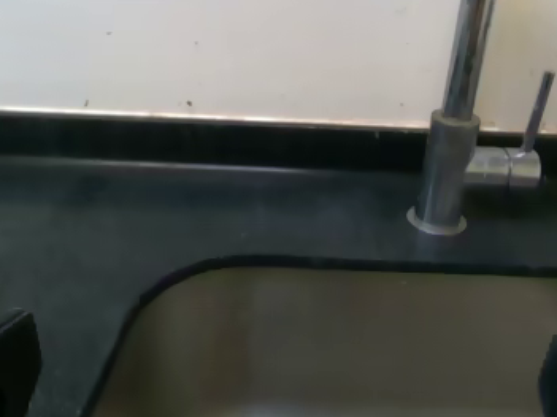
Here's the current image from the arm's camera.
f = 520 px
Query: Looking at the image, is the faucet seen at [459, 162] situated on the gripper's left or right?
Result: My answer: right.
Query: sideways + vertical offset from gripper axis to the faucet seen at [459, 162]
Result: It's 12.2 centimeters right and 10.7 centimeters down.
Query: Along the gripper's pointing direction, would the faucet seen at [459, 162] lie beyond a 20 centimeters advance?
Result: Yes.
